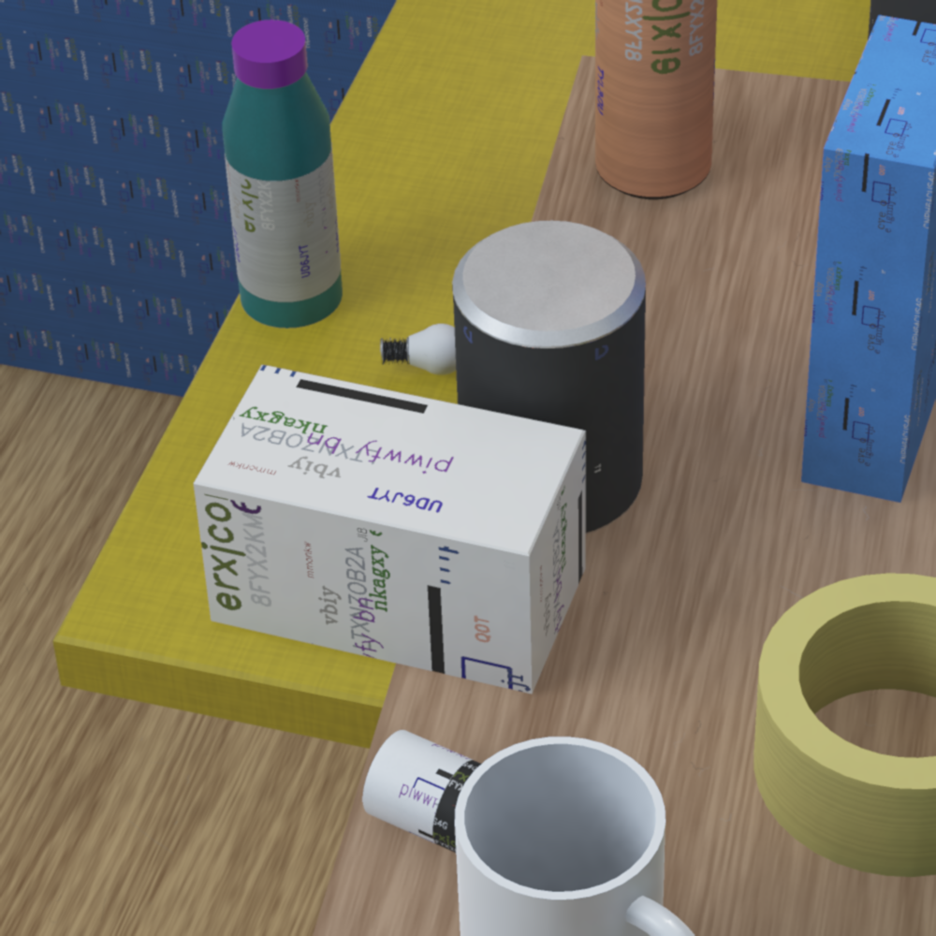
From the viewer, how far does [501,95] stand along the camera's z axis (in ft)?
4.590

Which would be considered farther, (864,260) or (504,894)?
(864,260)

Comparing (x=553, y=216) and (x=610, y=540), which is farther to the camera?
(x=553, y=216)

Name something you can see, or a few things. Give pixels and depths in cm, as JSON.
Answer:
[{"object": "can", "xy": [560, 345], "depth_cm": 110.6}, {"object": "box", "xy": [876, 272], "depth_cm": 111.5}]

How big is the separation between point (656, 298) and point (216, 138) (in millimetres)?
1093

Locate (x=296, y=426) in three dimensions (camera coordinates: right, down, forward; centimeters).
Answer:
(-6.5, -1.6, 112.2)

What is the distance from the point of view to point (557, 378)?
111.7 cm

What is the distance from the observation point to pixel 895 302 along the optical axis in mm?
1122

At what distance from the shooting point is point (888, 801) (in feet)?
3.367

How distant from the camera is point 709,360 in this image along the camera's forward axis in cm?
125.7

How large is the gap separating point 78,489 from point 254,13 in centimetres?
45.9

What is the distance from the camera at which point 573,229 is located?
45.24 inches

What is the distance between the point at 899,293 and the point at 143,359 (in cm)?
147.1

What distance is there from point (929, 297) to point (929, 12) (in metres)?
0.141

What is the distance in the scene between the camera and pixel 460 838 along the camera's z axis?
0.950 m

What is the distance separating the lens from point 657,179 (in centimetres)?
132.5

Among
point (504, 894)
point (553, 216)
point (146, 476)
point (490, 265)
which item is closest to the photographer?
point (504, 894)

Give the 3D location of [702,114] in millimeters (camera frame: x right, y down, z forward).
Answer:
(104, -157, 1312)
